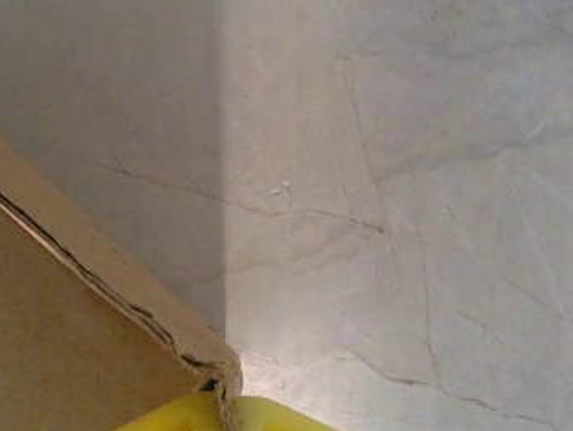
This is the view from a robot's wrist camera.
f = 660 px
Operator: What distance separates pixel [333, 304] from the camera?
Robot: 23.4 centimeters.
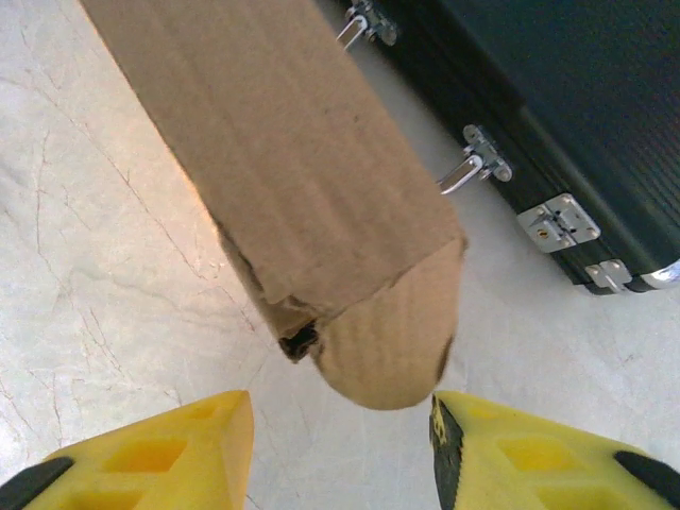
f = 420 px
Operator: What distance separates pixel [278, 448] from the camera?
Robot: 19.7 centimeters.
